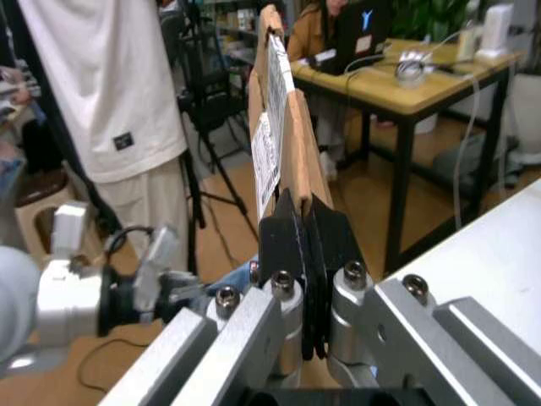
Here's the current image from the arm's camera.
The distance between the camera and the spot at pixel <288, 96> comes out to 16 centimeters.
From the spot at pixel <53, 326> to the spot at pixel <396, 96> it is 121 centimeters.
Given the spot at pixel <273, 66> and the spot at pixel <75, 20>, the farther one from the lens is the spot at pixel <75, 20>.
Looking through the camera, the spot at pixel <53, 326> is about 29 centimeters away.
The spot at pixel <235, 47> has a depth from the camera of 336 centimeters.
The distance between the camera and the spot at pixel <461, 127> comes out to 250 centimeters.
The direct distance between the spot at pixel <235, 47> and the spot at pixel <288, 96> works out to 352 centimeters.
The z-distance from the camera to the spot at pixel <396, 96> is 112 centimeters.
